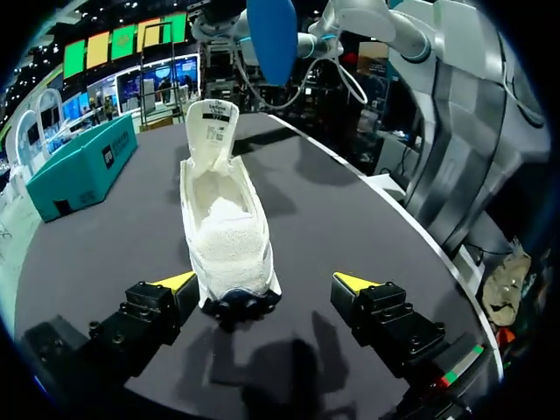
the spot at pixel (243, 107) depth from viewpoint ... 2078 millimeters
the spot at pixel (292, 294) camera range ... 196 millimeters
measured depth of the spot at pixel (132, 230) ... 247 millimeters
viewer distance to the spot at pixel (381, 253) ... 243 millimeters
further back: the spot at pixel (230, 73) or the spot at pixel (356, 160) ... the spot at pixel (356, 160)
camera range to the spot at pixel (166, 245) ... 234 millimeters
